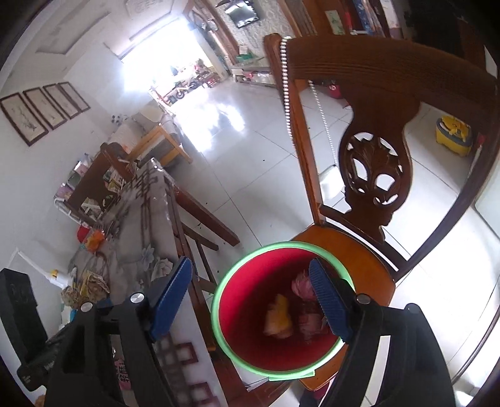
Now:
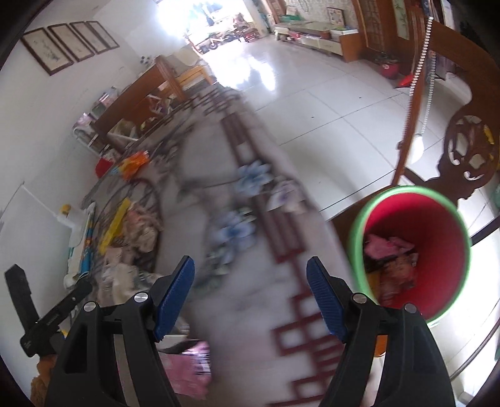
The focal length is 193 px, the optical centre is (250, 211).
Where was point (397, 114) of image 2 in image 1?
hidden
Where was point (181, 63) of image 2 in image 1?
[148, 120]
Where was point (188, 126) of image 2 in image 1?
[126, 208]
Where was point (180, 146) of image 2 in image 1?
[120, 228]
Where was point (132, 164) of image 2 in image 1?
[94, 240]
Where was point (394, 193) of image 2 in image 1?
[257, 254]
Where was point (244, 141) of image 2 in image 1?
[147, 227]
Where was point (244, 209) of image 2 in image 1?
[141, 280]
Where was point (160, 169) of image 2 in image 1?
[110, 246]
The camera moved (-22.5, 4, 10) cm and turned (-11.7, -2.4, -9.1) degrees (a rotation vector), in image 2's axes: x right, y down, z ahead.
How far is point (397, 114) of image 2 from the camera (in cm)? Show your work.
Match in image 1: hidden, so can't triangulate
Depth by eye: about 102.5 cm
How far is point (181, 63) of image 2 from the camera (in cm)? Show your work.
Match in image 1: (148, 120)
Lens distortion: too large to triangulate
Depth by eye: about 221.2 cm
